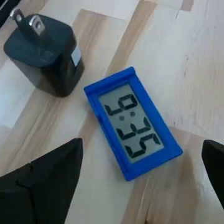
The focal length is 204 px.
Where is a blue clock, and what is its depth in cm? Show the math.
Pixel: (133, 122)
Opposite edges: (108, 76), (155, 167)
Size in the image = √((155 − 108)² + (167 − 76)²) = 102 px
Physical size ≈ 6.1 cm
Distance from the camera = focal length × physical size / size in the image = 204 × 6.1 / 102 = 12.2 cm
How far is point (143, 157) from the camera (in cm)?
11.4
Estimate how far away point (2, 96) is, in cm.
14.2
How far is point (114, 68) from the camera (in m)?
0.148
